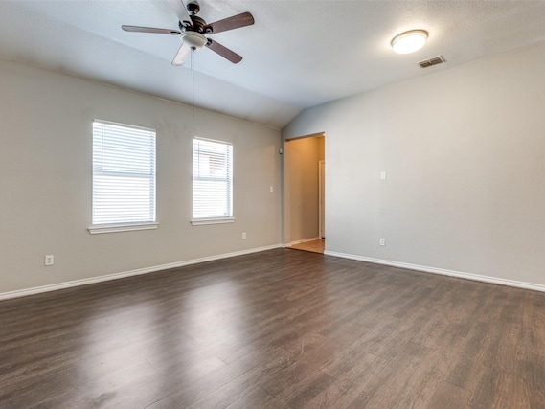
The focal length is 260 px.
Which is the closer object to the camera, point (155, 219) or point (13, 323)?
point (13, 323)

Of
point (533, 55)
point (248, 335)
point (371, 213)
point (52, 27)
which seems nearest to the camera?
point (248, 335)

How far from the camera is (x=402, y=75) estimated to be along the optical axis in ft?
13.5

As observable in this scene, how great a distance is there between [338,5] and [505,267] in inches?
149

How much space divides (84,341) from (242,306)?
1.38m

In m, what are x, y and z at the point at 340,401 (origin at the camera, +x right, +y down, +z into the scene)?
(0.37, 1.10, 1.48)

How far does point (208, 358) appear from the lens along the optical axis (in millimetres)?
1838

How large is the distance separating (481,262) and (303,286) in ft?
8.20

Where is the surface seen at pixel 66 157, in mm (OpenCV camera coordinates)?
(-2644, -600, 3246)

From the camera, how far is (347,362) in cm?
184

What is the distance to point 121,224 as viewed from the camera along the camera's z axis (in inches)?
148

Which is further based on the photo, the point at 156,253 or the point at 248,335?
the point at 156,253

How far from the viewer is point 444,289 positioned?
3.35m

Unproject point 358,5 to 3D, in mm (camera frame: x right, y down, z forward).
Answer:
(816, -1905, 2552)

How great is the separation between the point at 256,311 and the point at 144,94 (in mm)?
3552

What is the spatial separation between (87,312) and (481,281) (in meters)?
4.81

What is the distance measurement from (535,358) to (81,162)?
489 centimetres

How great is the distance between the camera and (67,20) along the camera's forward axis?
8.77ft

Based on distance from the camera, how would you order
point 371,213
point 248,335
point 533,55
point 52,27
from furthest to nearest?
1. point 371,213
2. point 533,55
3. point 52,27
4. point 248,335

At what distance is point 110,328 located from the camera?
225 centimetres

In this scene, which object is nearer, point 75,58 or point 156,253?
point 75,58

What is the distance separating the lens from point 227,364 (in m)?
1.78

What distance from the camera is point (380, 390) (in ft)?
5.19
